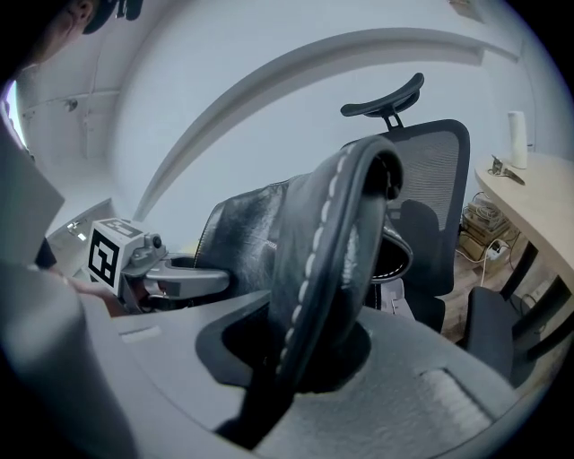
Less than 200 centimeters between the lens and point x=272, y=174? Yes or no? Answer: Yes
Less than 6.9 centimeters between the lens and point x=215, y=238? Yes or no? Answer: No
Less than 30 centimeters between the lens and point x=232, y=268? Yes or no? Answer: Yes
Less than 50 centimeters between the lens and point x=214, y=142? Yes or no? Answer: No
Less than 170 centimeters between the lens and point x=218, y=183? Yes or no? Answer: Yes
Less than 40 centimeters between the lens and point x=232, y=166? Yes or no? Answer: No
